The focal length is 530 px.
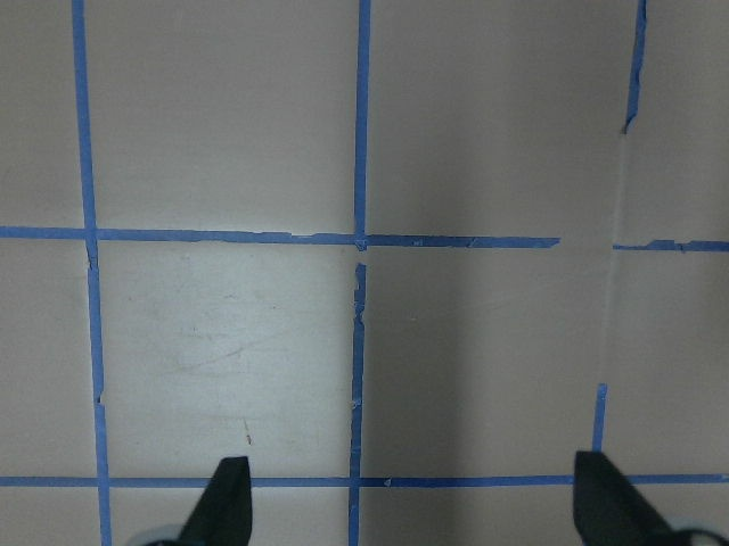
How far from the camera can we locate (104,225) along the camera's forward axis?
46.8cm

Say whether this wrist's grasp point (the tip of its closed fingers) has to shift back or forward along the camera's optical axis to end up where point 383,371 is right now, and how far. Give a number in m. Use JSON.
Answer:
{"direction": "forward", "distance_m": 0.342}

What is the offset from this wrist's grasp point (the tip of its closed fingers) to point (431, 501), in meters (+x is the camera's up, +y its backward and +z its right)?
(-0.168, -0.366, 0.051)

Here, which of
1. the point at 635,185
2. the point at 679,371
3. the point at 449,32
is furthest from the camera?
the point at 679,371

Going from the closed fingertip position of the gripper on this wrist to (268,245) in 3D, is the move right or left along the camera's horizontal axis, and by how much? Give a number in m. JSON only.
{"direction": "left", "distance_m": 0.102}

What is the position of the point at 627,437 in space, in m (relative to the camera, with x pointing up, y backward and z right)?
(-0.162, -0.527, 0.259)

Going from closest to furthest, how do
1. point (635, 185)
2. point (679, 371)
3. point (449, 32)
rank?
point (449, 32), point (635, 185), point (679, 371)

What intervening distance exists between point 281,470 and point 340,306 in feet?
0.564

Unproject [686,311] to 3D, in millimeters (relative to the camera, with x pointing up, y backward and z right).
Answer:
(-35, -510, 308)

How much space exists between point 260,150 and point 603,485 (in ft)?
1.326

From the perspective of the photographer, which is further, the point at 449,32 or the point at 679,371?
the point at 679,371

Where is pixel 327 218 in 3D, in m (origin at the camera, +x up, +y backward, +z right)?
(0.051, -0.477, -0.036)

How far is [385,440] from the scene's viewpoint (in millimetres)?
514

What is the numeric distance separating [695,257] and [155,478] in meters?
0.558

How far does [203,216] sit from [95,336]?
15.0 cm

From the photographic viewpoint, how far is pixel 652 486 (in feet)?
1.762

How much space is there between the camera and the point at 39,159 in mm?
456

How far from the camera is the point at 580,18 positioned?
462mm

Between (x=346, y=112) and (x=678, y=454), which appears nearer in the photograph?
(x=346, y=112)

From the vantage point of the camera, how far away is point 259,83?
17.96 inches

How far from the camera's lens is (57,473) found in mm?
502

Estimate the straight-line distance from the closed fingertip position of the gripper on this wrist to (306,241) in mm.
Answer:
338

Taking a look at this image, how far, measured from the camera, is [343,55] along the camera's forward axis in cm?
45.6

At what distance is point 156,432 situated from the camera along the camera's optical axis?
1.642 feet

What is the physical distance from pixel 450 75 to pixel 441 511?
1.369 ft

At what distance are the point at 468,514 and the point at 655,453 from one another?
198mm
